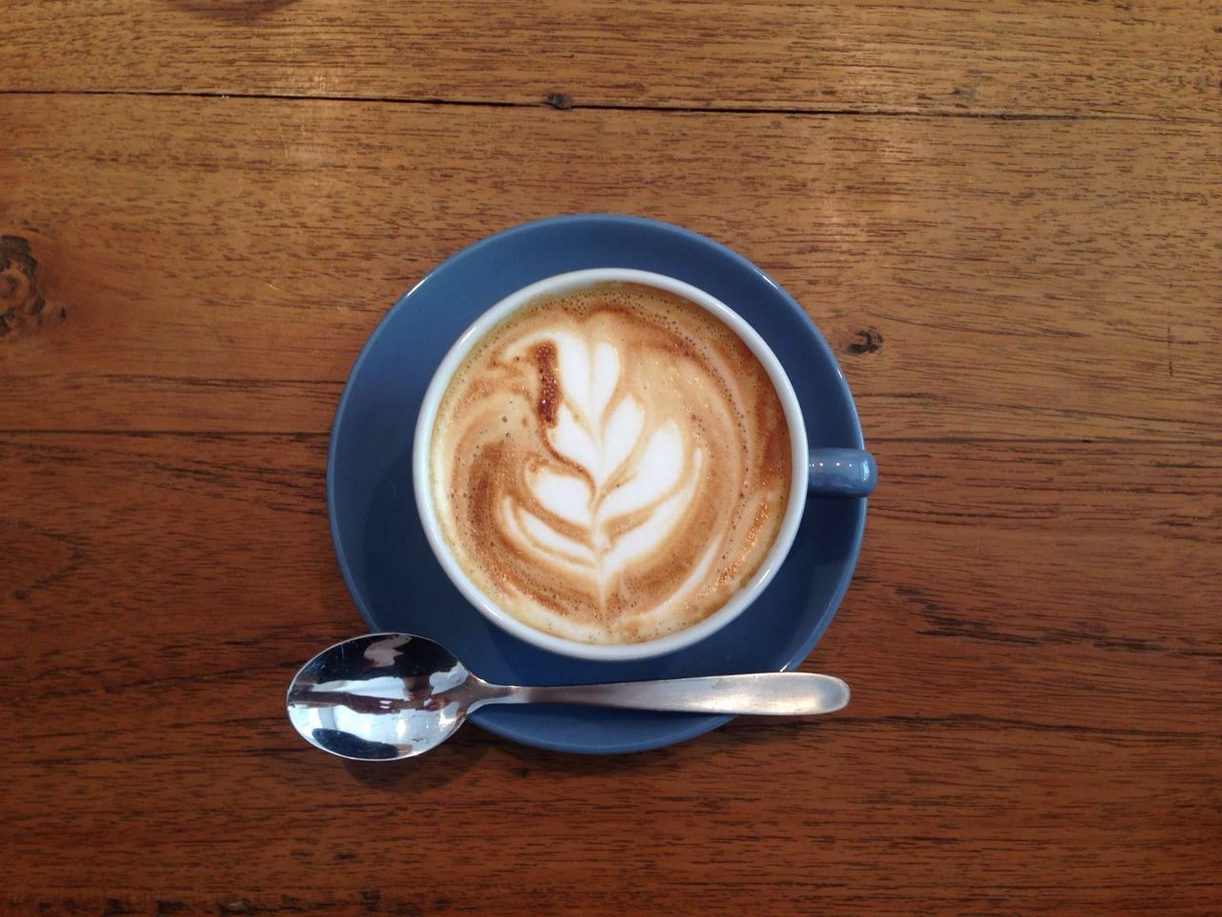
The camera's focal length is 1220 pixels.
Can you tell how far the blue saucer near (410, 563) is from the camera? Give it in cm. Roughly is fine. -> The camera is 32 cm from the blue saucer near (410, 563).
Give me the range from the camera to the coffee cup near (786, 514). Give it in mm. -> Approximately 302 mm.
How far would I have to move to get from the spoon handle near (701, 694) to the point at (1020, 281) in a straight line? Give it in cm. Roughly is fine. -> I'd say 16 cm.
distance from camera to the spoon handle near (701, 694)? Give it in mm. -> Close to 316 mm.
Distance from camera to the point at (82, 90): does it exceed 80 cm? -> no
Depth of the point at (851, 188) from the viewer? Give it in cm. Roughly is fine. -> It's 36 cm away.
